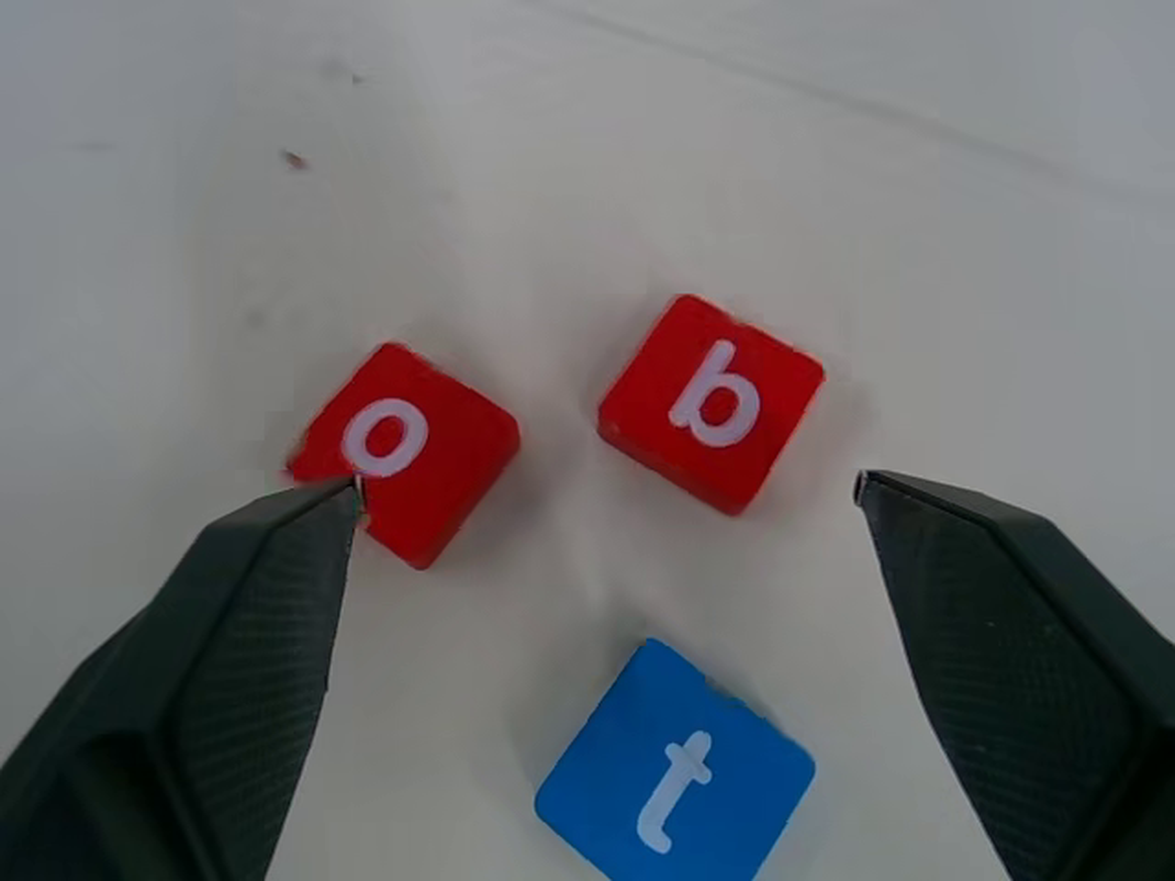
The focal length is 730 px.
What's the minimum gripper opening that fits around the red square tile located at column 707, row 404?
I'd estimate 1.3 inches.

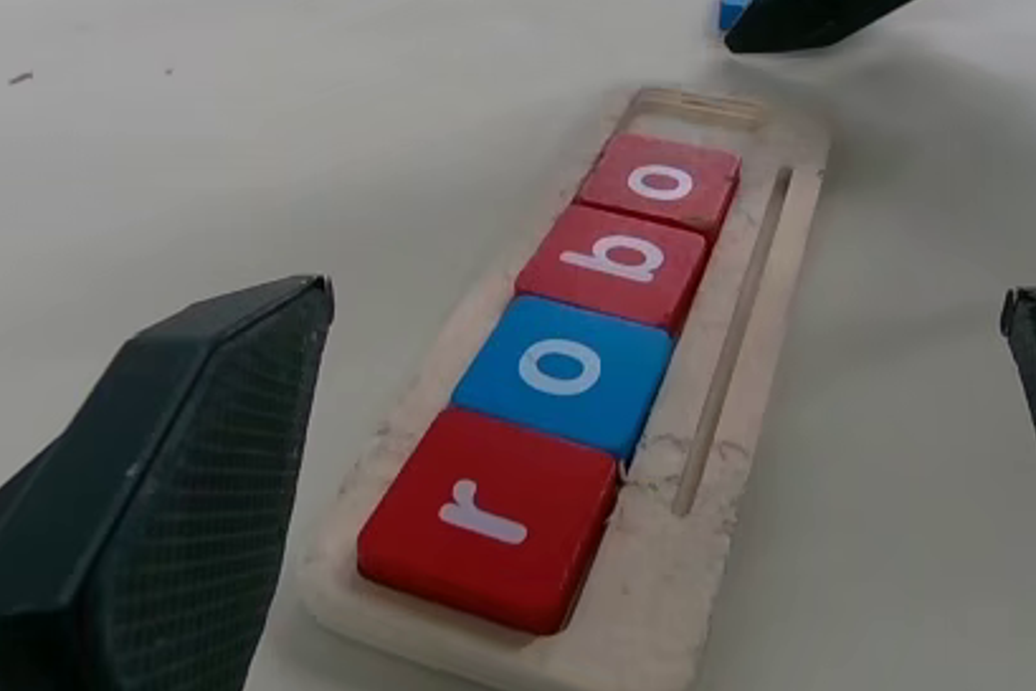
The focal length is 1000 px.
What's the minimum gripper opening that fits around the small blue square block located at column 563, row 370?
I'd estimate 1.3 inches.

